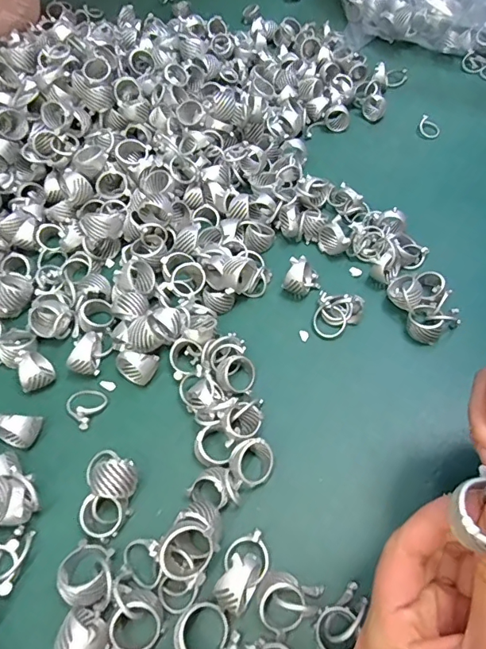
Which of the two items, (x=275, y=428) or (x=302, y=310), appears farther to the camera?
(x=302, y=310)

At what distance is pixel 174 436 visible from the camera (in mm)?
298

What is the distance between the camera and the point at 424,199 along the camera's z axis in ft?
1.244

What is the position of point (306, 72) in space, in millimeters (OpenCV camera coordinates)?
(63, -248, 423)

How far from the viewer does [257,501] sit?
269mm

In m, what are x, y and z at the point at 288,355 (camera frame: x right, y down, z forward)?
(0.032, 0.018, 0.307)

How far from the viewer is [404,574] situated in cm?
17.3

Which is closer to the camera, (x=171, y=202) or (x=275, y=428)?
(x=275, y=428)

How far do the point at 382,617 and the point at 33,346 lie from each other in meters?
0.258

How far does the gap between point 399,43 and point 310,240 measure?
0.944 feet

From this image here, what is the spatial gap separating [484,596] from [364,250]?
22.5 cm

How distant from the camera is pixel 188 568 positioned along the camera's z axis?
251 millimetres

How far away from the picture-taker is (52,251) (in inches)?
14.43

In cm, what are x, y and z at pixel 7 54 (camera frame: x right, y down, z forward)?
(-19.6, -23.1, 39.0)

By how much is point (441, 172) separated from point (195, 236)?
8.66 inches

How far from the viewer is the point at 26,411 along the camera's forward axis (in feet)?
1.026

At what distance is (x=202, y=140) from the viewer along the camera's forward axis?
0.362 meters

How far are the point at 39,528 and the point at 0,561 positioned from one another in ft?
0.069

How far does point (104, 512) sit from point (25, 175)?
0.269 m

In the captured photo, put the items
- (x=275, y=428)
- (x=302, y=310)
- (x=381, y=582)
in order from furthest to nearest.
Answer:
(x=302, y=310), (x=275, y=428), (x=381, y=582)

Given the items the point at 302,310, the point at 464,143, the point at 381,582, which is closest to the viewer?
the point at 381,582

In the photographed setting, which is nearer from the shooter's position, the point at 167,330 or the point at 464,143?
the point at 167,330

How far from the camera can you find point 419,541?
0.578ft
